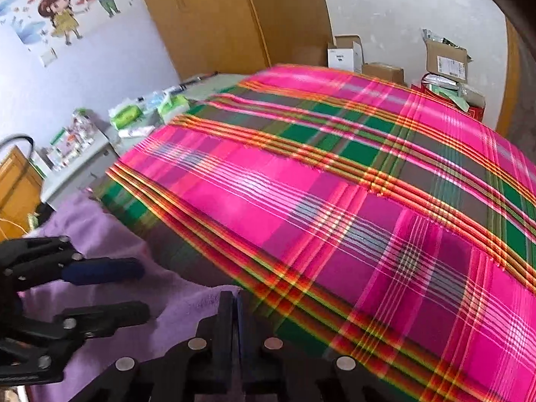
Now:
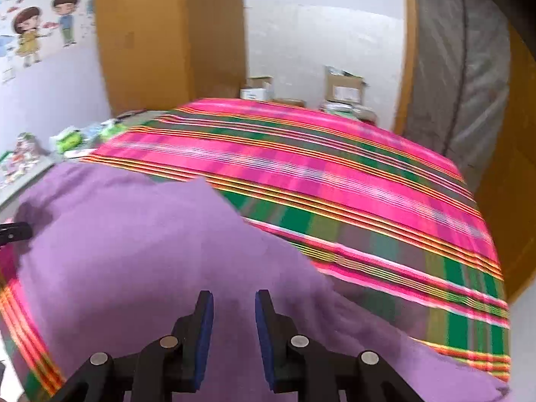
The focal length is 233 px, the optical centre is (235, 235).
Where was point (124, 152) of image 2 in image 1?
[156, 167]
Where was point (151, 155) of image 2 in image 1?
[187, 181]
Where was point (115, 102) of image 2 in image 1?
[179, 66]
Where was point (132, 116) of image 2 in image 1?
[198, 81]
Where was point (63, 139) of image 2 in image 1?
[118, 115]
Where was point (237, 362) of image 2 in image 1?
out of view
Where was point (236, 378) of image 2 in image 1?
out of view
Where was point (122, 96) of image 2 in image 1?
[187, 59]
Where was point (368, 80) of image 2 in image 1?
[471, 53]
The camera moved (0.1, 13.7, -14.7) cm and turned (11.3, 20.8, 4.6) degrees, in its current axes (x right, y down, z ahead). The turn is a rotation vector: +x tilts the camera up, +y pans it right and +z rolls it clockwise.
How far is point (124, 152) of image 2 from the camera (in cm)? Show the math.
In image 1: (156, 167)
Lens distortion: too large to triangulate
Depth ≈ 39.6 cm
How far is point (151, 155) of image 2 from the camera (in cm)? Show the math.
In image 1: (187, 181)
Lens distortion: too large to triangulate
Depth ≈ 37.2 cm
